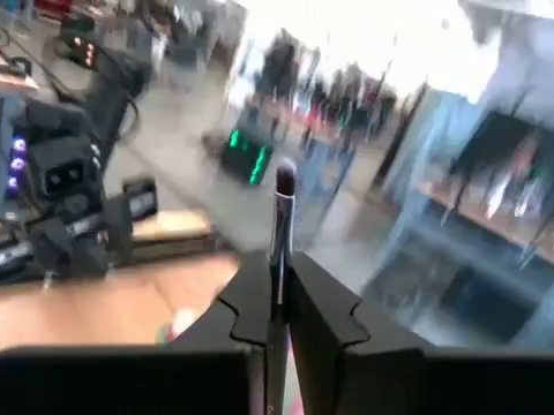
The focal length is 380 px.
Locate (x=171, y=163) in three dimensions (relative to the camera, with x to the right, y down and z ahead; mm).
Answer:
(-1073, -451, 3721)

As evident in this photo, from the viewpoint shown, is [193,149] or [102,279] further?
[193,149]

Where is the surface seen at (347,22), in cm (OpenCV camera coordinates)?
(73.6, -194.3, 397.7)

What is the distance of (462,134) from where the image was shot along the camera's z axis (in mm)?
3602

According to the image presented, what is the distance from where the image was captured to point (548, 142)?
3.258 meters

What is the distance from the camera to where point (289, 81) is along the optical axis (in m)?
4.224

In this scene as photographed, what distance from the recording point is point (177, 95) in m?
5.192

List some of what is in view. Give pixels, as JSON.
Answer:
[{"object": "thin brush", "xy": [282, 232]}]

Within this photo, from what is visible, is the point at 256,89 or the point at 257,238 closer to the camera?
the point at 257,238

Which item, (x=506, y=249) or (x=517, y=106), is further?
(x=517, y=106)

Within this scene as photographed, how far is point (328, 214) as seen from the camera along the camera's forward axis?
13.465ft

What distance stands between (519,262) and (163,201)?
2.710 metres

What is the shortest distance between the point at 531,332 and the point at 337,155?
226.3 cm

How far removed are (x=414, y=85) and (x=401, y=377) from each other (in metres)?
4.070

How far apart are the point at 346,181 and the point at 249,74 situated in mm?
1727

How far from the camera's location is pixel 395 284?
2186 mm

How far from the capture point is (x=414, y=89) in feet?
12.188

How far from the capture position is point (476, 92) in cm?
349.5
